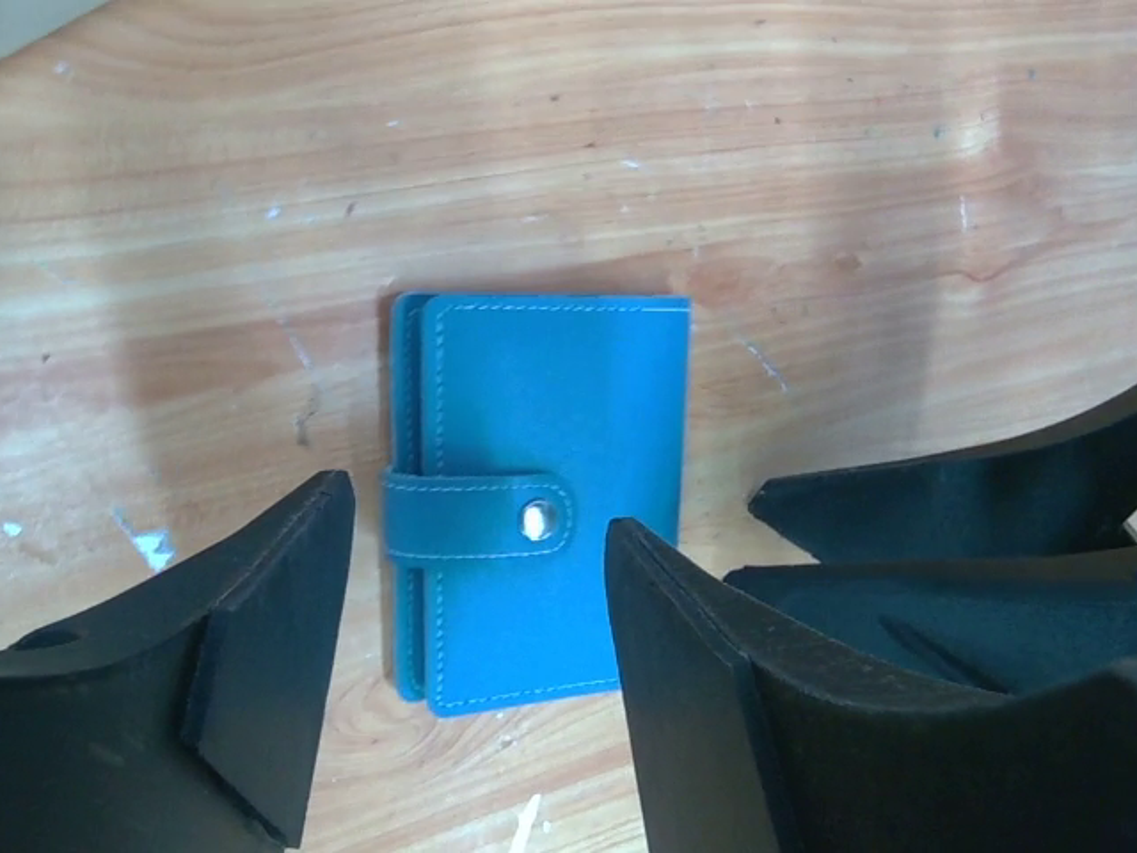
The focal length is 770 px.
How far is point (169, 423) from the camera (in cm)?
17.2
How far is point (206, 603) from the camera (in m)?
0.095
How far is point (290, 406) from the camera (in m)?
0.181
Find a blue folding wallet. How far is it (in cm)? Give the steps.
Location: (535, 377)
Edges: (531, 702), (538, 295)
Span in the image = √((538 - 531)² + (702 - 295)²) = 407 px
Actual span ≈ 10.3 cm
Depth = focal length × actual span / span in the image = 770 × 10.3 / 407 = 19.5 cm
